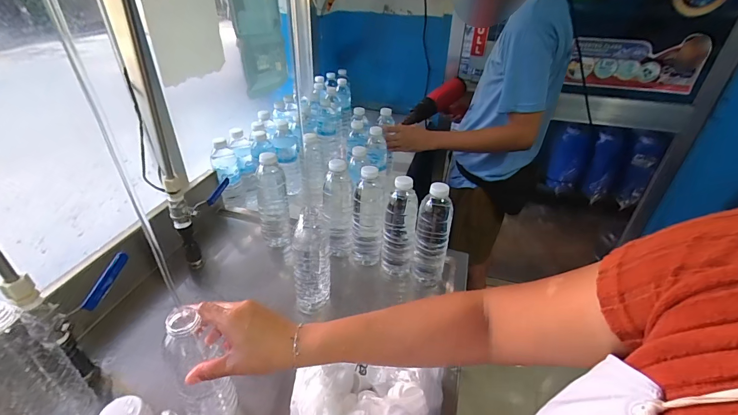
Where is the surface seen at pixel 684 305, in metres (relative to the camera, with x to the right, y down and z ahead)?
(0.193, 0.060, 0.217)

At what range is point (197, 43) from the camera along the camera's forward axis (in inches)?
31.49

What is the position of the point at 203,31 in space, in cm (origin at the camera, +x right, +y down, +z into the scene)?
(-36.7, -39.1, 79.1)

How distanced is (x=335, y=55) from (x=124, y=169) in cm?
91.9

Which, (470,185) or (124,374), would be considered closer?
(124,374)

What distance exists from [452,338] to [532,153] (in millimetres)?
821

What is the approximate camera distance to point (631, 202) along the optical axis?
223.8cm

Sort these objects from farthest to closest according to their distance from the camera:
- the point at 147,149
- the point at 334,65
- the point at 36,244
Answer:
1. the point at 334,65
2. the point at 147,149
3. the point at 36,244

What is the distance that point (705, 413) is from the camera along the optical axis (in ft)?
0.61

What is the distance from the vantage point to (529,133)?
3.011ft

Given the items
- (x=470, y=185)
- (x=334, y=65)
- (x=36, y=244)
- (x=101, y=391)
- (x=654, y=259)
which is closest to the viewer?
(x=654, y=259)

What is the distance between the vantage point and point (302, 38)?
129.0cm

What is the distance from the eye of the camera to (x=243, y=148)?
2.991 feet

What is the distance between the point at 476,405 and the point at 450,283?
571mm

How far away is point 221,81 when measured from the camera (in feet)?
2.81

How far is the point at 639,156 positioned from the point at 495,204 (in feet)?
5.49

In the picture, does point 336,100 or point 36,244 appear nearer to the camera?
point 36,244

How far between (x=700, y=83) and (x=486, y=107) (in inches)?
32.64

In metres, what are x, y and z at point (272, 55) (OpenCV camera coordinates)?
(-0.288, -0.454, 1.063)

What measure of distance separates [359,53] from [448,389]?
1.22 meters

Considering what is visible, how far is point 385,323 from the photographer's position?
401 millimetres

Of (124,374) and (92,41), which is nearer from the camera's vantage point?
(124,374)

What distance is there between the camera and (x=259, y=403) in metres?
0.53
